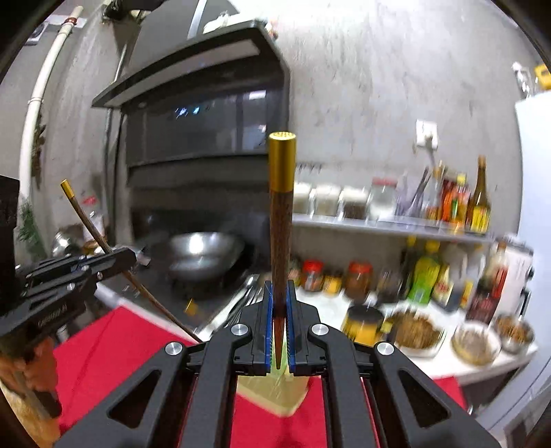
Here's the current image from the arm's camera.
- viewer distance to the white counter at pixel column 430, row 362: 365 millimetres.
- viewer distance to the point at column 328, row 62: 591 millimetres.
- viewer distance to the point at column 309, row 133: 691 millimetres.
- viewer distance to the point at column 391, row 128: 598 millimetres.
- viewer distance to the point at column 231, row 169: 771 millimetres.
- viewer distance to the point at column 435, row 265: 590 millimetres.
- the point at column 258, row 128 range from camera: 680 millimetres.
